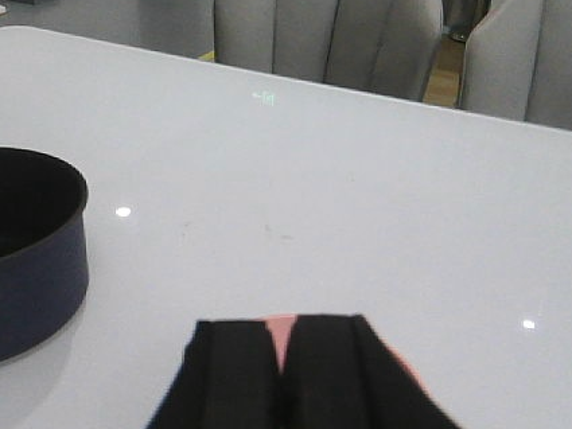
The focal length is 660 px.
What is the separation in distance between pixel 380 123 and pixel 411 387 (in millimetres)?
717

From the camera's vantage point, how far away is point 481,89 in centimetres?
110.4

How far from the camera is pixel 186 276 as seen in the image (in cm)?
51.7

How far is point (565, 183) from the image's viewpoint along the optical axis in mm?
678

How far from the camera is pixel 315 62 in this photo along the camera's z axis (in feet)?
4.333

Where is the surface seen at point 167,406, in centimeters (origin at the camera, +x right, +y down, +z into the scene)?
(-1.6, 2.6, 8.9)

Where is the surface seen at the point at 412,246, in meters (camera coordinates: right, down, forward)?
(0.108, 0.027, 0.568)

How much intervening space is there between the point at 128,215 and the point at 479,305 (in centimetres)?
30.6

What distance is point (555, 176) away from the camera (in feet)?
2.269

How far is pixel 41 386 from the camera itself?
0.415 m

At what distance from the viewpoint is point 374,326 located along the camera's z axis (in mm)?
479

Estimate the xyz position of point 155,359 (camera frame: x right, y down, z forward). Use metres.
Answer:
(-0.086, 0.096, 0.439)

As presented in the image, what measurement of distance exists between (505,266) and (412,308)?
103 millimetres

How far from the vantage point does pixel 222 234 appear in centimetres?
57.0

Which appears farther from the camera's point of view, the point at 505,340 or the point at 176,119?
the point at 176,119

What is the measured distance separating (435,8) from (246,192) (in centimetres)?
67.6

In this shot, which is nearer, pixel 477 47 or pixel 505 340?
pixel 505 340

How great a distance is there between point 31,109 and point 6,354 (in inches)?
17.34

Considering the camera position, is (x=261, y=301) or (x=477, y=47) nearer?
(x=261, y=301)

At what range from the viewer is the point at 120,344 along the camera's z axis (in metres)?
0.449

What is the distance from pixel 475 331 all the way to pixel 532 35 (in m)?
0.778

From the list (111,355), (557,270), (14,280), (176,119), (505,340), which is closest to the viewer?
(14,280)

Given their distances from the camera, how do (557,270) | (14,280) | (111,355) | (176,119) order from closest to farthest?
(14,280) → (111,355) → (557,270) → (176,119)
